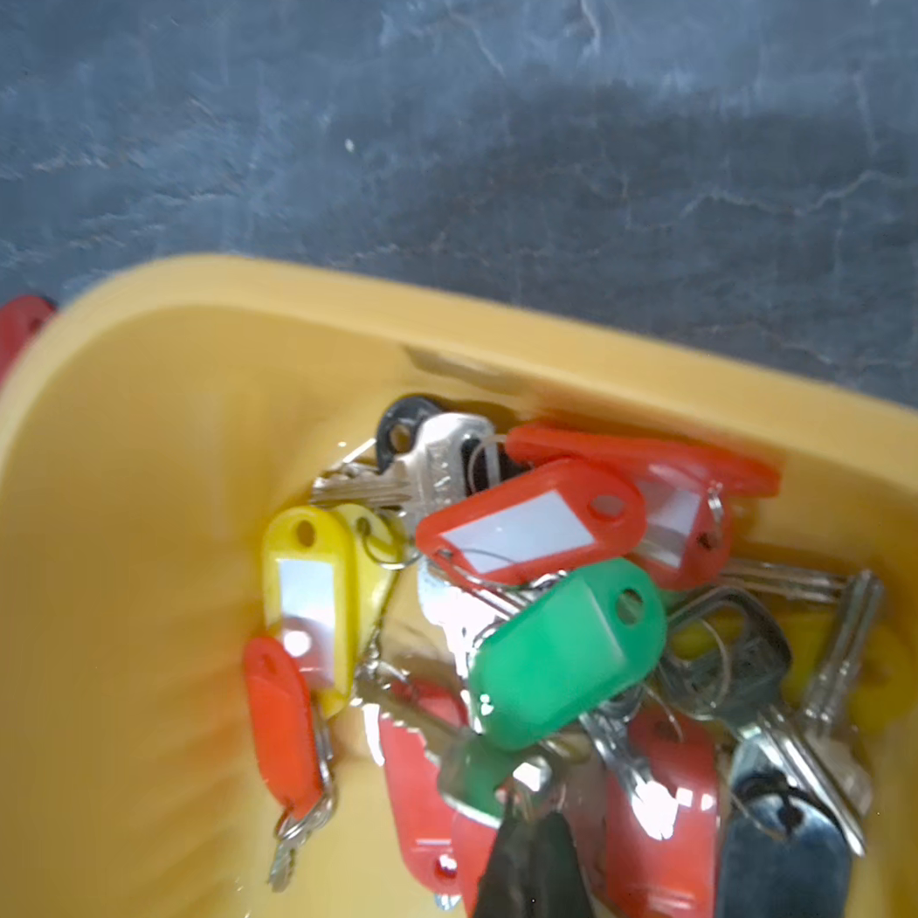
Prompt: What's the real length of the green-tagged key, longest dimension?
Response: Approx. 4.4 cm

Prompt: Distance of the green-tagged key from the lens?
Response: Approx. 11.1 cm

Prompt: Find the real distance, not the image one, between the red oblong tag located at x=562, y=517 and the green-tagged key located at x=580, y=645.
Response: Approx. 2.4 cm

